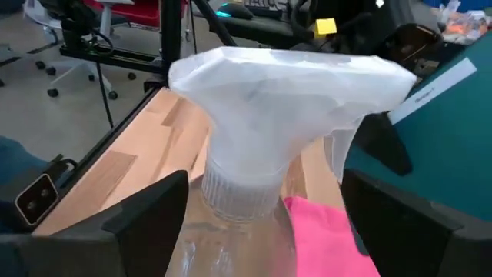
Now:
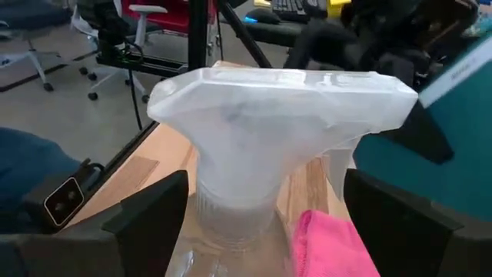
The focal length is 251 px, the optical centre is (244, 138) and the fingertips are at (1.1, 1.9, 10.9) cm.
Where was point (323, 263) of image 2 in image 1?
[306, 244]
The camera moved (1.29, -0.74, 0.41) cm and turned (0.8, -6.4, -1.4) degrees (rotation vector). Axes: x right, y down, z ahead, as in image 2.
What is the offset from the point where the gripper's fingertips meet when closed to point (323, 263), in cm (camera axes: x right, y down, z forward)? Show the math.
Same point in image 1: (306, 244)
Lens distortion: small
With the camera's turn undone = (306, 244) rotated by (-0.8, 6.4, 1.4) degrees = (334, 254)
Shift in x = 334 − 323 = 11 px
Pixels from centre = 334 − 244 = 90 px
Depth = (focal length × move right − pixels from centre × move ahead) / shift = (251 × 1.29 − 90 × 0.41) / 11 = (323.79 − 36.9) / 11 = 286.89 / 11 = 26.1 cm
Right of the camera = (x − centre x) × depth / focal length = (323 − 244) × 26.1 / 251 = 8.2 cm
Down from the camera = (y − centre y) × depth / focal length = (263 − 138) × 26.1 / 251 = 13.0 cm
Offset = (right, down, depth) − fingertips = (8.2, 13.0, 26.1) − (1.1, 1.9, 10.9) = (7.1, 11.1, 15.2) cm
Would closing now pinch that exact spot? no
